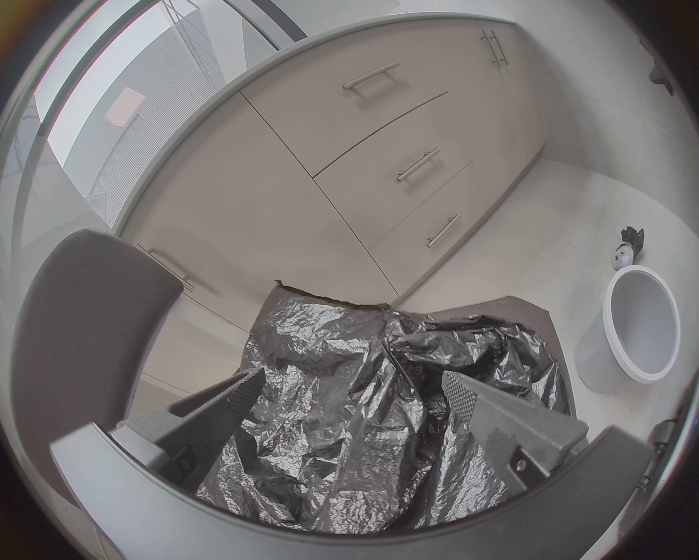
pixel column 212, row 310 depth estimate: 38.4 cm
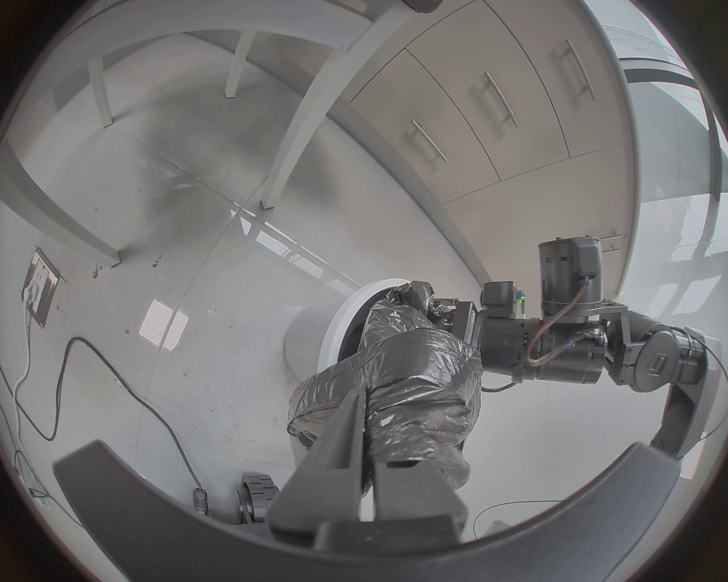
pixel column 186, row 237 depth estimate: 28.3 cm
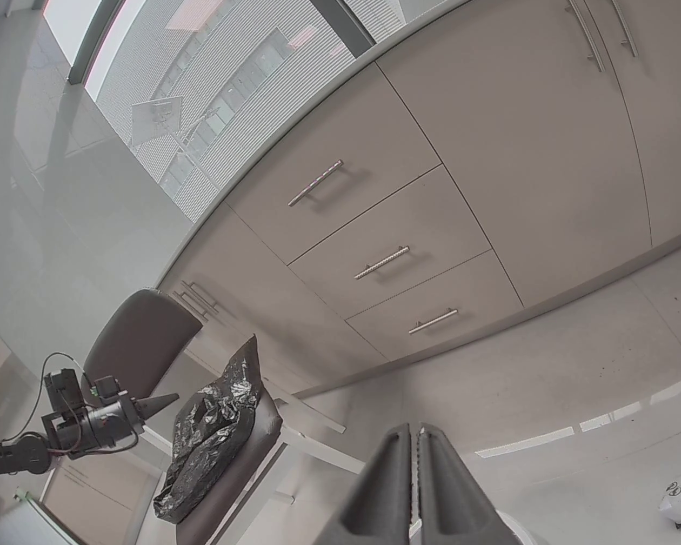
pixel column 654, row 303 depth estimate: 41.4 cm
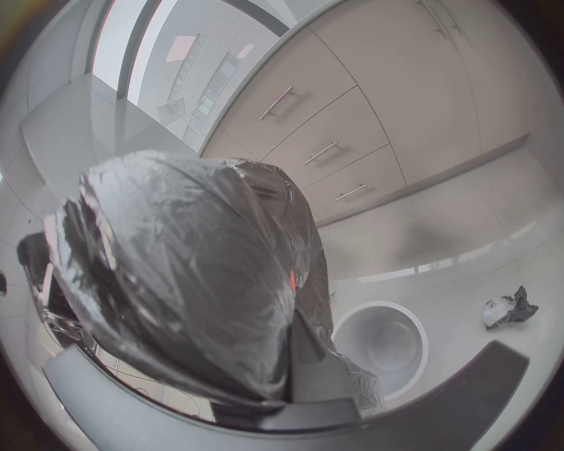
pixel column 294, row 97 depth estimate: 37.7 cm
